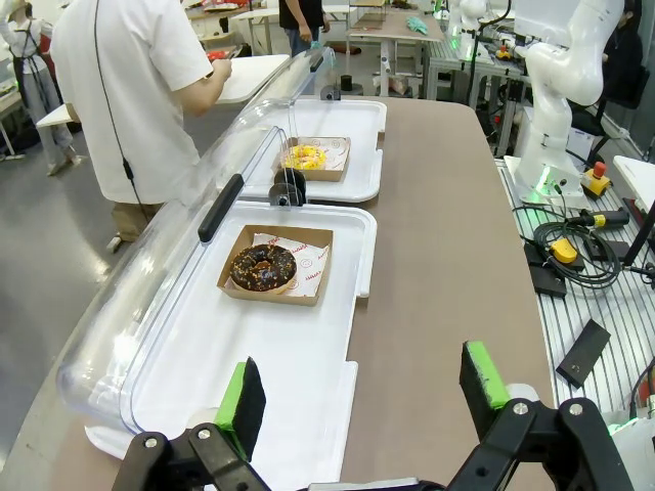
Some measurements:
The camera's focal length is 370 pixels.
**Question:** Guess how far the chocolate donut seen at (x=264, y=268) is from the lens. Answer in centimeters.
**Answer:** Approx. 51.1 centimeters.

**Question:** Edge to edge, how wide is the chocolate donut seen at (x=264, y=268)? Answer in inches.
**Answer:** Approx. 3.6 inches.

